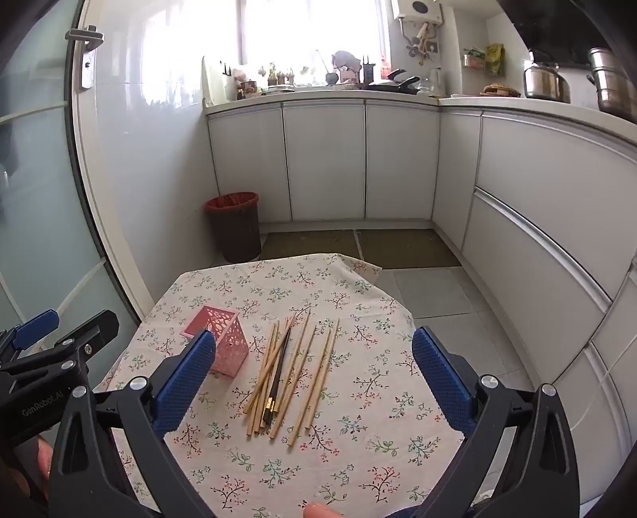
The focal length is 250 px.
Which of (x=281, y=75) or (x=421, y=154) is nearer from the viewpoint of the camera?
(x=421, y=154)

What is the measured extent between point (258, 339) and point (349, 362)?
0.181 metres

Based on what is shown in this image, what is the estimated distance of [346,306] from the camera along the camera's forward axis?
1.718 feet

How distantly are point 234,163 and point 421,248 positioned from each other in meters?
1.079

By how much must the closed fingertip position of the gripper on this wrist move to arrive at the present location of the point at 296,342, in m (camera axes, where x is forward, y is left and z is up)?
(0.320, 0.034, -0.110)

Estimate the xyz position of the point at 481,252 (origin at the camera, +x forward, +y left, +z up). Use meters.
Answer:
(0.816, -0.673, 0.049)

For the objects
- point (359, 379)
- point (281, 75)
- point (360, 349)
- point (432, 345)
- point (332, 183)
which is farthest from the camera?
point (281, 75)

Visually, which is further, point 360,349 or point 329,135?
point 329,135

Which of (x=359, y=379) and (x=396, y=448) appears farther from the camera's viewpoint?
(x=359, y=379)

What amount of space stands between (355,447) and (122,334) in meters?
0.562

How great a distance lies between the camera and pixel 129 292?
473 mm

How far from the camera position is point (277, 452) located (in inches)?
10.60

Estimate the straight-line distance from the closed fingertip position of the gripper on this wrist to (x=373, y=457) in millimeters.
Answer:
272

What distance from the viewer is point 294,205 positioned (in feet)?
4.280

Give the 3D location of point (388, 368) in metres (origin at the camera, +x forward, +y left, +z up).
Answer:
(0.380, -0.129, -0.178)

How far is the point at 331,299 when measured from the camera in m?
0.545

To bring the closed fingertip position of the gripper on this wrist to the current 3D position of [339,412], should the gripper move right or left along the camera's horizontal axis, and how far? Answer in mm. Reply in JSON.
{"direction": "right", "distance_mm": 39}

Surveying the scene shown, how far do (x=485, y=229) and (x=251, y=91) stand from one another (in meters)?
1.643

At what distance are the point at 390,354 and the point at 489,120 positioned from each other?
87.4 cm

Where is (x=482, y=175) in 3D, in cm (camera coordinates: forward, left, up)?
(73.9, -65.4, 34.2)

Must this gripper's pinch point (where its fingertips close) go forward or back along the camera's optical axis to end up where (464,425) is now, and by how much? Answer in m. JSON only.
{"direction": "back", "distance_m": 0.071}

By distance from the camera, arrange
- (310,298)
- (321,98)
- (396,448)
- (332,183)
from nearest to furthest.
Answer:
(396,448)
(310,298)
(321,98)
(332,183)

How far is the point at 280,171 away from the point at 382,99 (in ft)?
2.104

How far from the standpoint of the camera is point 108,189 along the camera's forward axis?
1.289 feet

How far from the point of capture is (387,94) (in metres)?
0.935

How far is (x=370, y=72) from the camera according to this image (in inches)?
50.05

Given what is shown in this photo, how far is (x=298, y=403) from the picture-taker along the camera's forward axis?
0.340 m
